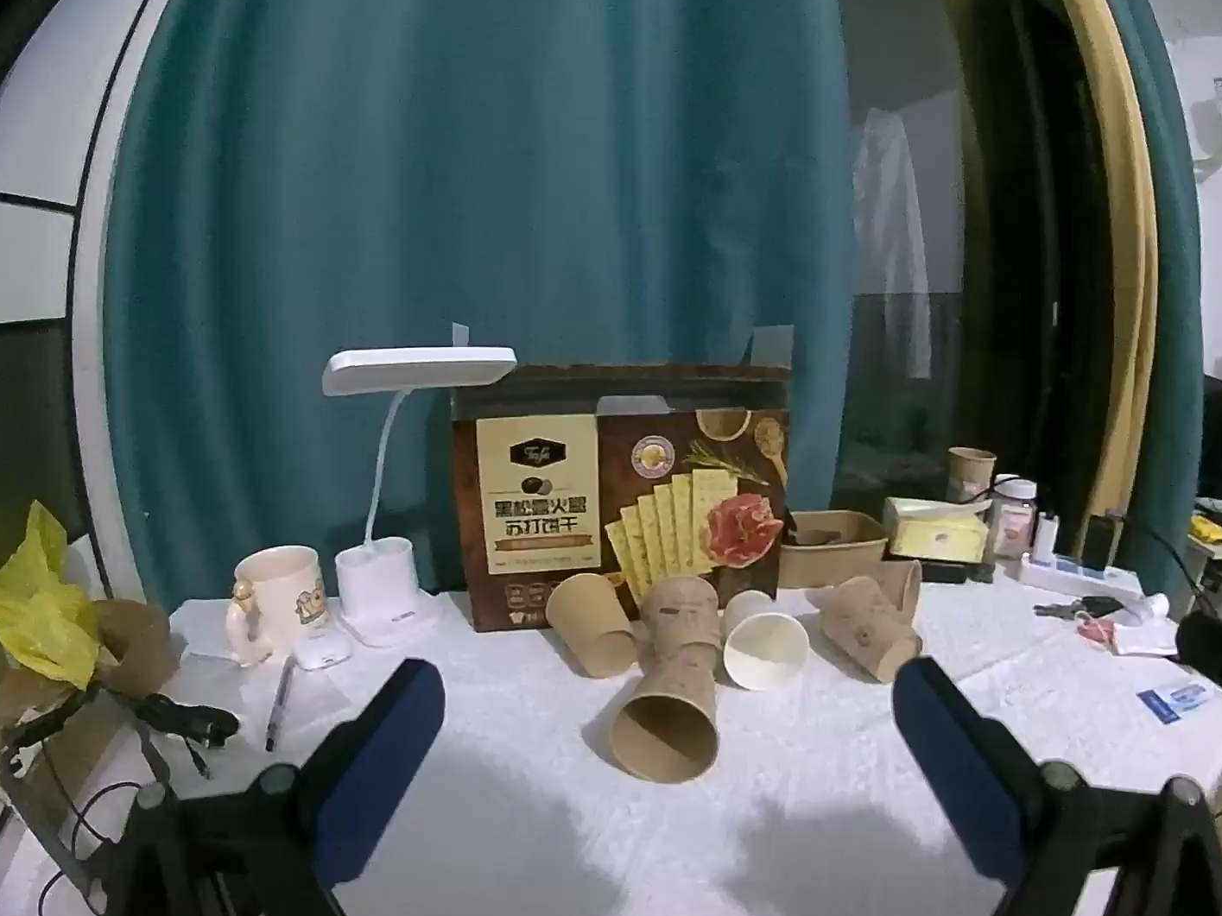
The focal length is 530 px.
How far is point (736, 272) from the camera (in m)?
0.579
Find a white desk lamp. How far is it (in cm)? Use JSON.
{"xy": [387, 607], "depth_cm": 49.0}
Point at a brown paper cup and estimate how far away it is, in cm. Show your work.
Position in the image: (584, 611)
Opposite edges: (567, 578), (615, 674)
Apparent size = sqrt((615 - 567)^2 + (674 - 578)^2) = 107 px
Real size ≈ 9.8 cm
Depth = focal length * real size / apparent size = 530 * 9.8 / 107 = 48.5 cm
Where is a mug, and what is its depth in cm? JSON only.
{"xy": [276, 591], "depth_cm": 40.3}
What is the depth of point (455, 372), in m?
0.376
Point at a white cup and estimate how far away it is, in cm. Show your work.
Position in the image: (766, 642)
Opposite edges: (724, 641), (808, 638)
Apparent size = sqrt((808 - 724)^2 + (641 - 638)^2) = 84 px
Real size ≈ 7.1 cm
Depth = focal length * real size / apparent size = 530 * 7.1 / 84 = 44.8 cm
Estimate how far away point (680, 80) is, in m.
0.492
